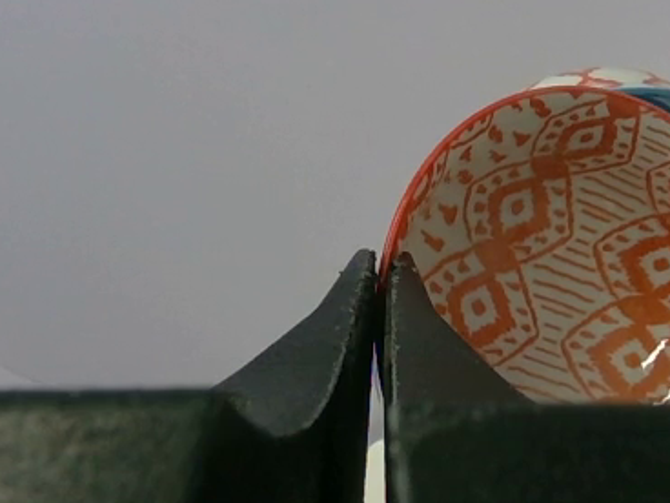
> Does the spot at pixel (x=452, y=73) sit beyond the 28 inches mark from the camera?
no
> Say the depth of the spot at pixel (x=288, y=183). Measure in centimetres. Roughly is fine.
roughly 54 centimetres
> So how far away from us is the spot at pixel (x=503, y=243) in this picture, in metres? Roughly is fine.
roughly 0.19 metres
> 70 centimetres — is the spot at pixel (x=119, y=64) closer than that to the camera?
yes
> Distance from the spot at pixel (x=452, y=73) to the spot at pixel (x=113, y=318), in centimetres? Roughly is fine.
roughly 36 centimetres
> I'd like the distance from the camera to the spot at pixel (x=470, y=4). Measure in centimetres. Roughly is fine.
roughly 45 centimetres
